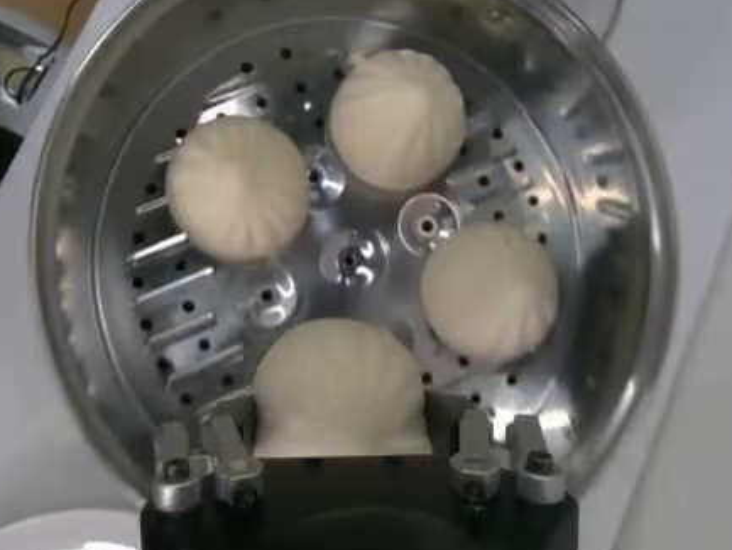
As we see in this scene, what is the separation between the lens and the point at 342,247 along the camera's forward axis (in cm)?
32.3

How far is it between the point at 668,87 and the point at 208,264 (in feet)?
1.552

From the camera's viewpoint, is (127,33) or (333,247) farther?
(333,247)

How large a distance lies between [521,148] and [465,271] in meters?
0.098

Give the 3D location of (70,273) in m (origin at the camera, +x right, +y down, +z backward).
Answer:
(-0.142, -0.001, -0.256)

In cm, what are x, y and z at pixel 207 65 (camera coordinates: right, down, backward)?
(-9.1, -11.9, -31.4)

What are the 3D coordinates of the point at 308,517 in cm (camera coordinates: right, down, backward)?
(-1.4, 5.9, -13.5)

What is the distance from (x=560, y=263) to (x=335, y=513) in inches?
9.77

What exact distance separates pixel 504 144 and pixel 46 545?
0.429 meters

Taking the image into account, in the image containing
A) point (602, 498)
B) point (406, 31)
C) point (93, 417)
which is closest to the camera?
point (93, 417)

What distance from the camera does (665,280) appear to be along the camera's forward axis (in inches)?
10.79

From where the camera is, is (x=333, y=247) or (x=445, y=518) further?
(x=333, y=247)

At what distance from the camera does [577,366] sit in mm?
329

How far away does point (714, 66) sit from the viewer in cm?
55.6

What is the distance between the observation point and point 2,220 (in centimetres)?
42.7

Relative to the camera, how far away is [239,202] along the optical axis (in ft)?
0.880

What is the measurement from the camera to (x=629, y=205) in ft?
0.969

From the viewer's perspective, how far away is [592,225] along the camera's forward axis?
1.085 ft

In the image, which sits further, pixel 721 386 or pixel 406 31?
pixel 721 386

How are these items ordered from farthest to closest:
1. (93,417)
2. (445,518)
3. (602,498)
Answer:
(602,498) > (93,417) > (445,518)

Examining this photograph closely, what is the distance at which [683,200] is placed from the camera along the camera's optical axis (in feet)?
1.763

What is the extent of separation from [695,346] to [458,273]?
0.342 m

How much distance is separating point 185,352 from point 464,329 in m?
0.153
